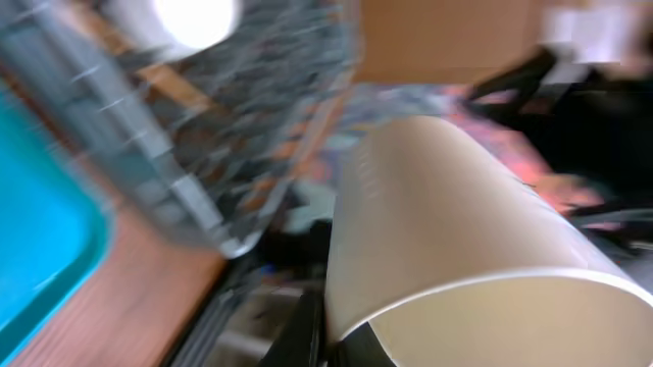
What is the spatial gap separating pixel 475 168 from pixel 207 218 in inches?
11.18

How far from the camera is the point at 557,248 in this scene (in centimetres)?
6.1

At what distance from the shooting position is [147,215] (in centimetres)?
34.7

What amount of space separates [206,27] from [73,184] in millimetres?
183

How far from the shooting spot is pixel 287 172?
0.457 m

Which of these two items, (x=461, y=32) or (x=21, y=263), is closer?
(x=21, y=263)

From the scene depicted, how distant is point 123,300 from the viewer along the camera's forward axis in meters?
0.358

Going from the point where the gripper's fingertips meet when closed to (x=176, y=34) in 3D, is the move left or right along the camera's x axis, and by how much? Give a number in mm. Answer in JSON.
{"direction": "left", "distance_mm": 129}

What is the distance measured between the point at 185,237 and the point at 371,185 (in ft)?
1.058

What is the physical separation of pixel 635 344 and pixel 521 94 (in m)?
0.186

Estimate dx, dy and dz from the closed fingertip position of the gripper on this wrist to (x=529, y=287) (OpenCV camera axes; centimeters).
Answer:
(6.4, -0.1, 0.8)

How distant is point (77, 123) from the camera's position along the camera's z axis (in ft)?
0.839

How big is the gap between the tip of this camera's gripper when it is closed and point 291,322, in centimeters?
2.6

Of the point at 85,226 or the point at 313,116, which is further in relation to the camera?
the point at 313,116

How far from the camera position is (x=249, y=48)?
0.479 metres

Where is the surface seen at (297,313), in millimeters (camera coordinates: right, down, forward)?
(-7, 29, 75)

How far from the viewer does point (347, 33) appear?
0.620 metres

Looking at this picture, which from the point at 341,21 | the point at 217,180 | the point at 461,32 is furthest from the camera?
the point at 461,32

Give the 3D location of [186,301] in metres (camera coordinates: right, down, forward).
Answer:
(-0.189, 0.156, 0.440)

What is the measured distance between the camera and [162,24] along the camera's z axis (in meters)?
0.272

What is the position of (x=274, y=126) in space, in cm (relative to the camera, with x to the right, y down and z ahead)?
(-8.4, -9.2, 52.6)

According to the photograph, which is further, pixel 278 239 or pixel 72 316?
pixel 278 239

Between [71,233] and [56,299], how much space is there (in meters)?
0.056

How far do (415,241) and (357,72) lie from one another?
86.4 cm

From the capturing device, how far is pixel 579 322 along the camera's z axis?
93 mm

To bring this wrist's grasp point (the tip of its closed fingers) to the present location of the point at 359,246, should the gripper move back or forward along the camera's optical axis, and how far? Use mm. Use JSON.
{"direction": "back", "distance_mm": 17}

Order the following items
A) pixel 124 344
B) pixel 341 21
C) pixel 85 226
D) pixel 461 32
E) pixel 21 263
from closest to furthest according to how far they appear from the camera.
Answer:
pixel 21 263
pixel 85 226
pixel 124 344
pixel 341 21
pixel 461 32
